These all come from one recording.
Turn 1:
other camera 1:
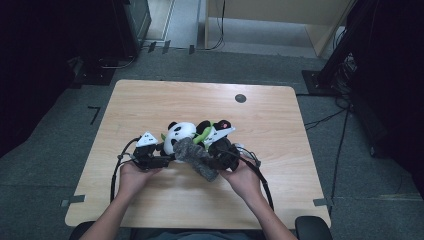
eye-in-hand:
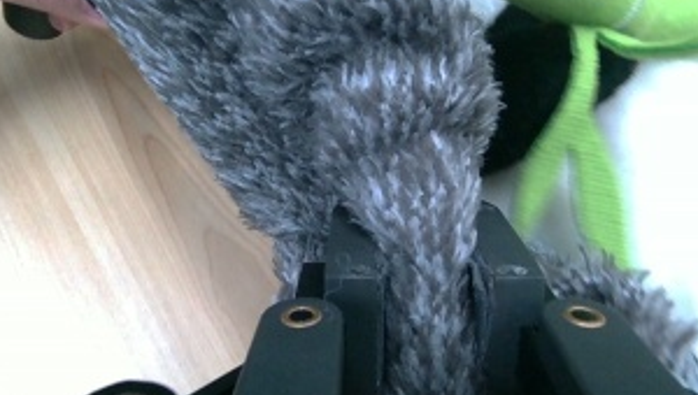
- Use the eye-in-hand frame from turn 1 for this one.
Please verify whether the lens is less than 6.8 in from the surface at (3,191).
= No
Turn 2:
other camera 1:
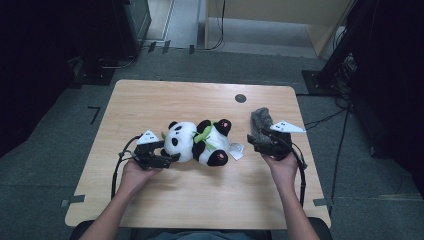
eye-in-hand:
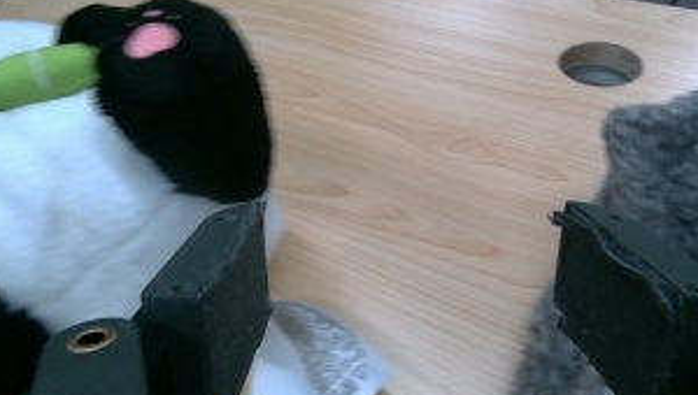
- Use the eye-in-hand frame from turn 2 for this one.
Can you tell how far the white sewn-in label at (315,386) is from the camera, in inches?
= 7.8
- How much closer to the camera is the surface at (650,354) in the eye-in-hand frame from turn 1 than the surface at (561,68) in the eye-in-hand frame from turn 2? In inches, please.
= 10.3
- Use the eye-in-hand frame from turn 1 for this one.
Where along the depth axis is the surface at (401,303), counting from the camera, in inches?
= 3.1
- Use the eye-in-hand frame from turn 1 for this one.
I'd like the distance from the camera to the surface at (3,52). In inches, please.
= 10.8
